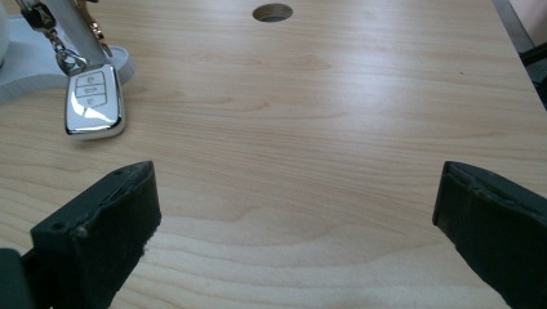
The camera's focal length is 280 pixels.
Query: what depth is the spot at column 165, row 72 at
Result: 10.8 inches
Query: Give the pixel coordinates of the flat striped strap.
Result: not in view
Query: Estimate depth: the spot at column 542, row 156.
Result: 7.4 inches
